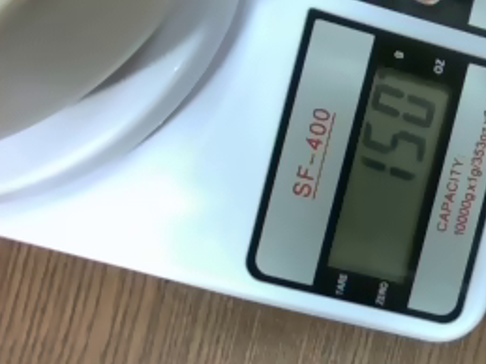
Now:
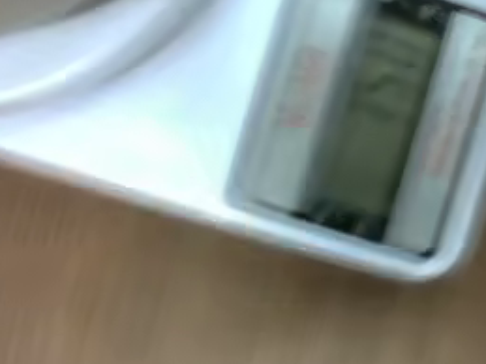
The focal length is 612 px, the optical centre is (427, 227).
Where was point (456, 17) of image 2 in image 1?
[469, 70]
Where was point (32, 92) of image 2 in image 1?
[45, 176]
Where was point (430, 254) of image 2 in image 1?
[455, 314]
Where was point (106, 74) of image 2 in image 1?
[117, 151]
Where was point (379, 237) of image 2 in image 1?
[402, 305]
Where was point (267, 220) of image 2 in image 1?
[285, 295]
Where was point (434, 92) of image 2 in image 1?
[450, 148]
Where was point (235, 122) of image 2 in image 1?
[250, 191]
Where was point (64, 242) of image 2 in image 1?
[86, 312]
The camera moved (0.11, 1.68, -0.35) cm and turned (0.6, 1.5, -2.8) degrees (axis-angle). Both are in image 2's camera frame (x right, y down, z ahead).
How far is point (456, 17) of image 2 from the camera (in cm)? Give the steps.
Same point in image 1: (469, 70)
Lens distortion: small
Corrected for the turn = (469, 70) rotated by (-0.6, -1.5, 2.8) degrees = (460, 79)
Disparity in y = 79 − 17 = 62 px
Pixels from centre = 79 − 227 = -148 px
Depth = (focal length × move down − pixels from centre × move ahead) / disparity = (612 × 1.68 − (-148) × (-0.35)) / 62 = (1028.16 − 51.8) / 62 = 976.36 / 62 = 15.7 cm
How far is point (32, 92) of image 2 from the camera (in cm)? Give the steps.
Same point in image 1: (45, 176)
Lens distortion: too large to triangulate
Depth by eye ≈ 14.4 cm
